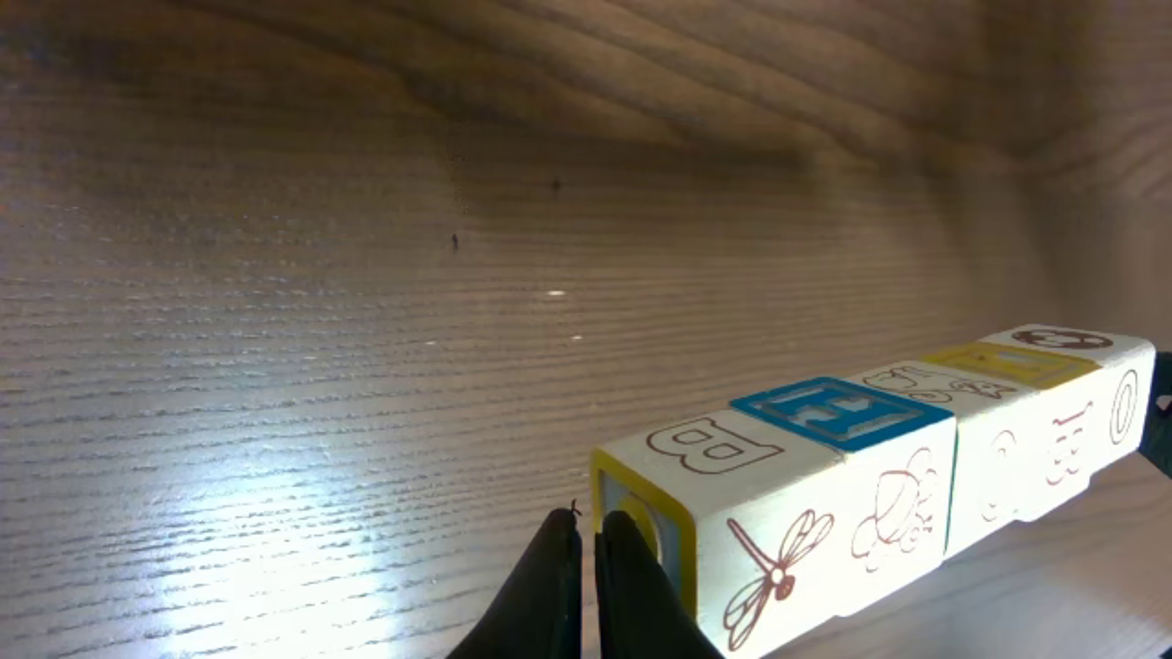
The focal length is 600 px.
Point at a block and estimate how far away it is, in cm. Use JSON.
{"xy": [782, 493], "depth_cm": 9.1}
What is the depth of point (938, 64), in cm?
28.2
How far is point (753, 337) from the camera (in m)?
0.251
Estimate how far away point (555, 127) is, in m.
0.192
